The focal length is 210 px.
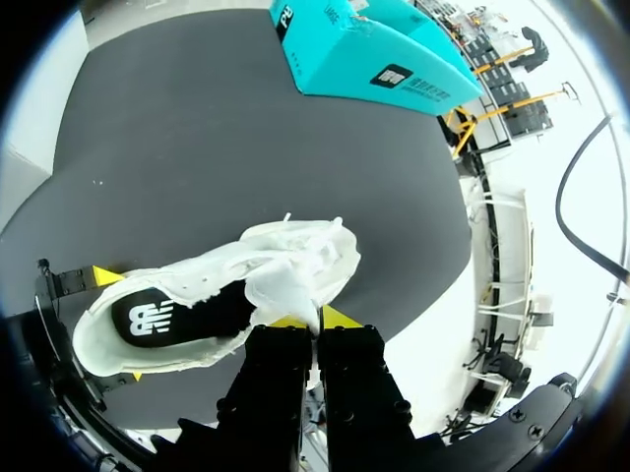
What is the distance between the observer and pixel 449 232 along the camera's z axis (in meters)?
0.387

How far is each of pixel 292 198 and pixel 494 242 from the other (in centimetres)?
326.9

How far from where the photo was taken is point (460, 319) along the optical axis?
1.762m

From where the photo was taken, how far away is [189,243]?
192 mm

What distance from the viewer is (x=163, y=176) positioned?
0.182 metres

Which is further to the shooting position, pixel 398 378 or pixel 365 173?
pixel 398 378

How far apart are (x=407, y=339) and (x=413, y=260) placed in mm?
1438

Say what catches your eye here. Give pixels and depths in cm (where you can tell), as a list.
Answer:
- white shoe (197,306)
- teal cardboard box (374,58): 19.1 cm
- white tongue (285,285)

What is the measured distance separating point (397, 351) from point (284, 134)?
5.436ft

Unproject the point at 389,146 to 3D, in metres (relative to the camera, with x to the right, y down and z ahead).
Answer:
(0.127, -0.147, 0.323)

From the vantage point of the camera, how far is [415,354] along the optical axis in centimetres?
142.6

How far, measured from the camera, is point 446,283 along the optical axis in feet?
1.233

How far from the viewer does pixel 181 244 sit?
18.9 cm

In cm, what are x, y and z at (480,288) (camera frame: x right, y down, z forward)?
(215.8, 75.0, 201.3)

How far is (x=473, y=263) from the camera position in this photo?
190.7 cm

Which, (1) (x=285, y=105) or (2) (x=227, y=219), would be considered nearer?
(2) (x=227, y=219)

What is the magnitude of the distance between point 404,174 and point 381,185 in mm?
65

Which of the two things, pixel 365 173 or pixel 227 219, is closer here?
pixel 227 219
